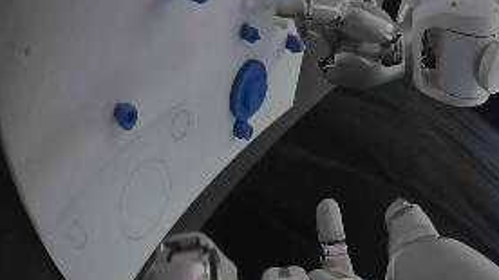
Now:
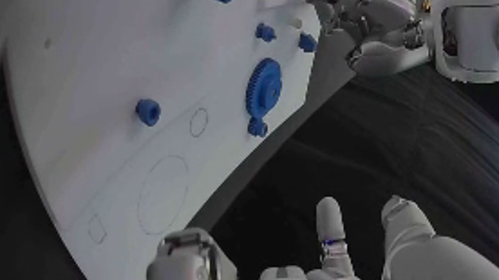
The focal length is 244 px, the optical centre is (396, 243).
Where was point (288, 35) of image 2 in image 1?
[273, 35]
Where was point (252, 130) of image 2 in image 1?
[237, 133]
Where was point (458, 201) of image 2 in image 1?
[451, 205]
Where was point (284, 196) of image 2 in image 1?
[275, 199]
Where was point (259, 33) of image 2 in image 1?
[243, 34]
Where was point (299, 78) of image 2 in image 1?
[286, 80]
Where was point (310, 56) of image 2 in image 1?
[298, 57]
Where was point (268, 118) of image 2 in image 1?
[253, 120]
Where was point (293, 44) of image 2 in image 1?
[279, 45]
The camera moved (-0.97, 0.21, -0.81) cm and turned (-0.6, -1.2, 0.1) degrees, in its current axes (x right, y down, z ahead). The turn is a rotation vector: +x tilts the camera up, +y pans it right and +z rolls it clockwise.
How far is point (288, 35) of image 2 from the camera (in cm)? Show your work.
Match in image 1: (273, 35)
Lens distortion: too large to triangulate
Depth ≈ 24.5 cm
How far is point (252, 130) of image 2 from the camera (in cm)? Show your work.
Match in image 1: (237, 133)
Lens distortion: too large to triangulate
Depth ≈ 24.9 cm
